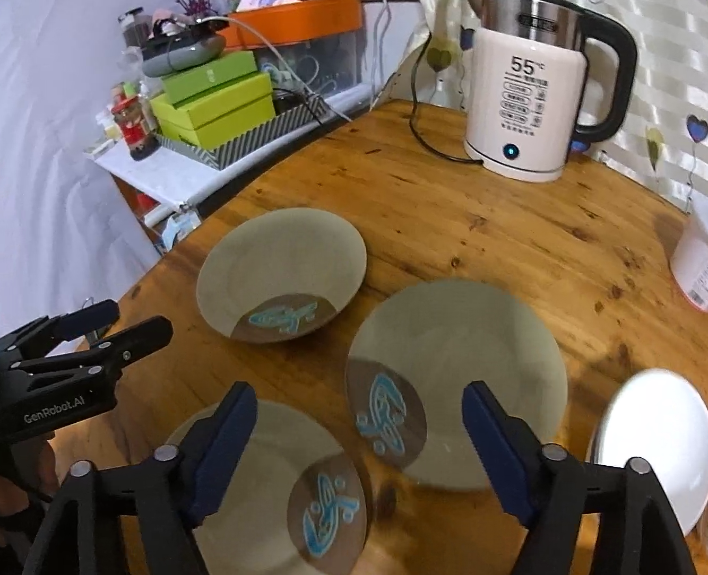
Question: Does the camera see the surface at 495,95 at a greater distance than the surface at 166,391? Reply YES or NO.
Answer: YES

Question: Order the surface at 433,464 and the surface at 98,160 by distance to the camera: which is closest? Answer in a sentence.
Answer: That's the surface at 433,464.

Question: Find the distance between the surface at 435,285 and the camera. I need it in inches. Tell me briefly.
Answer: 9.4 in, roughly.

Question: Can you tell how far the surface at 261,65 is from the camera in inches? Answer in a sentence.
Answer: It's about 18.0 in away.

Question: Estimate how far from the lens the surface at 482,288 is. I need it in inches. Tell me briefly.
Answer: Roughly 9.2 in.

Question: Roughly how far is the surface at 433,464 from the surface at 495,95 in the actual scene in inches? Tell me briefly.
Answer: About 14.3 in, straight-line.

Question: From the surface at 166,391, how far is the surface at 435,285 in inches? Tell me briefly.
Answer: Somewhere around 9.1 in.

